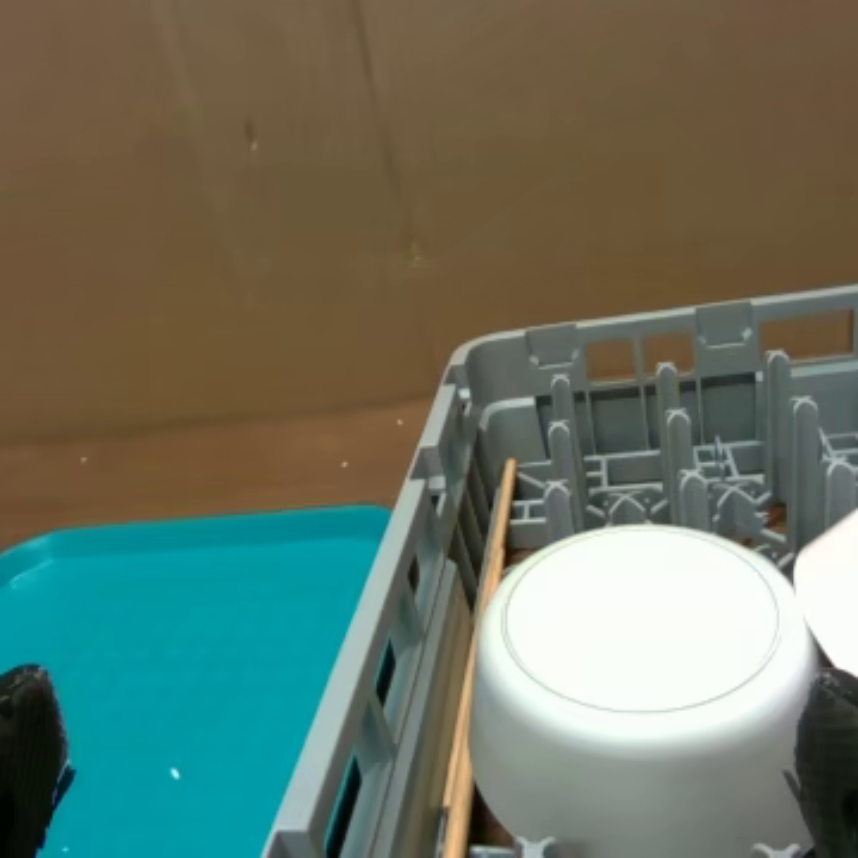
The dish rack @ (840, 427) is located 40 centimetres from the end effector's fingertips.
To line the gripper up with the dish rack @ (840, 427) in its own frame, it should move 23 centimetres right and 11 centimetres down.
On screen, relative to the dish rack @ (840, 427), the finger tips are lower.
